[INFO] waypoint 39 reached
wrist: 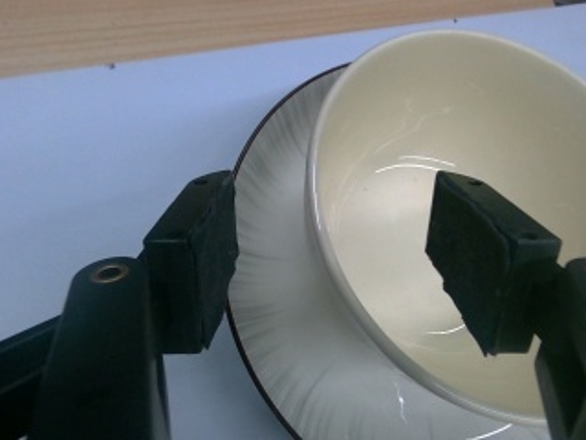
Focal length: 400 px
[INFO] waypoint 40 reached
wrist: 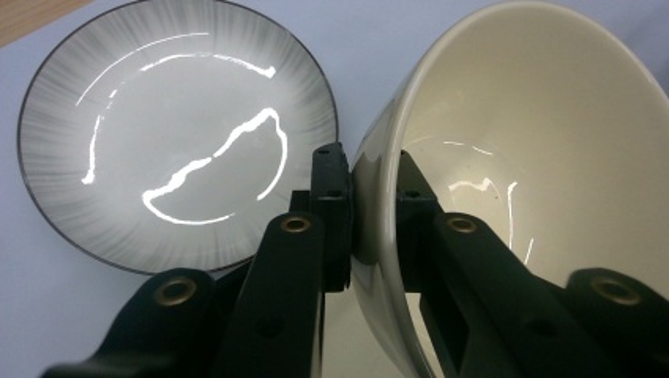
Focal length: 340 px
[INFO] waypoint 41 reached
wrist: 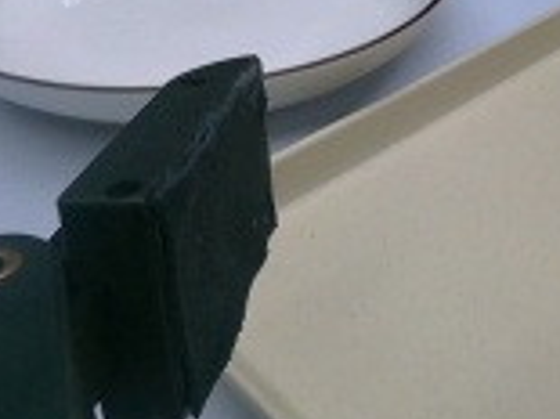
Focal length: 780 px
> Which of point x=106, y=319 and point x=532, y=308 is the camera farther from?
point x=532, y=308
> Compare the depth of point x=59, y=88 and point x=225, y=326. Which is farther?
Point x=59, y=88 is further.
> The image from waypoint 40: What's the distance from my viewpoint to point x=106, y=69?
Estimated at 21.7 cm.
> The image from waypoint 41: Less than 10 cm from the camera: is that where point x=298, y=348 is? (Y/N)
N
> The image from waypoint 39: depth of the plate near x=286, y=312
That's 15.1 cm.
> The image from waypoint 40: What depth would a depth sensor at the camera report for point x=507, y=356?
Point x=507, y=356 sits about 4.6 cm away.
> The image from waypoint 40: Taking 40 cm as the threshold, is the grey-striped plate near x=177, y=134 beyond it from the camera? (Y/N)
N
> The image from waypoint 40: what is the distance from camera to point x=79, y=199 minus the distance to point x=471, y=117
Point x=79, y=199 sits 5.2 cm further back.
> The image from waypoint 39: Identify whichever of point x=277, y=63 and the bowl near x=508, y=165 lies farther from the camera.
The farther one is point x=277, y=63.
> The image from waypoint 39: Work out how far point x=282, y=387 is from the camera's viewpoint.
Approximately 13.0 cm.
